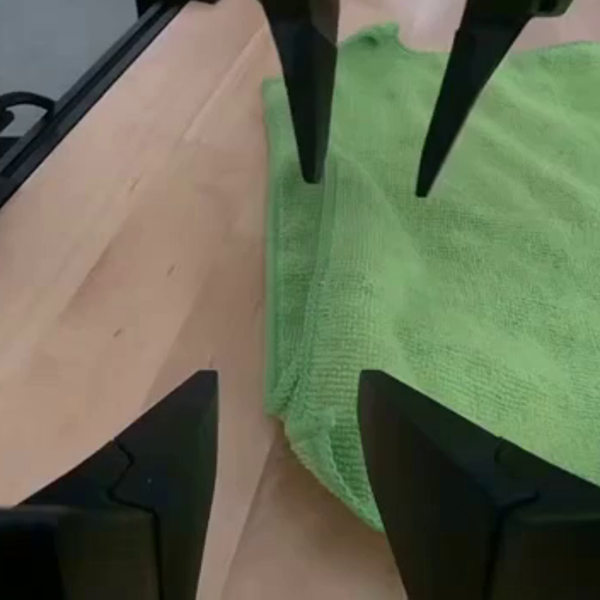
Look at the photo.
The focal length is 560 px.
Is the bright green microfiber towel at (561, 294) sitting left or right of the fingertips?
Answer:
Right
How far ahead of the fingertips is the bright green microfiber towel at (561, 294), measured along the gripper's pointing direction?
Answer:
0.105 meters
